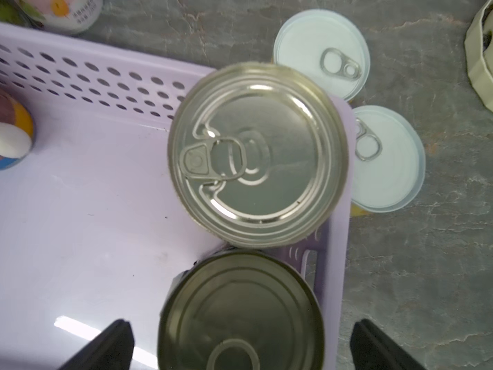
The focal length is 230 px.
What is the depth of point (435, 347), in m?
0.21
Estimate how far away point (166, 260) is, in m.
0.20
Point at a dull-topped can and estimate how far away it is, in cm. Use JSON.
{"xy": [241, 332], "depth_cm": 10.1}
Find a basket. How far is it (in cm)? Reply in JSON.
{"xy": [68, 234], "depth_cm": 20.2}
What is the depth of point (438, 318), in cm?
21.9
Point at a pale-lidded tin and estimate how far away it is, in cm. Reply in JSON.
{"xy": [260, 153], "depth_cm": 10.9}
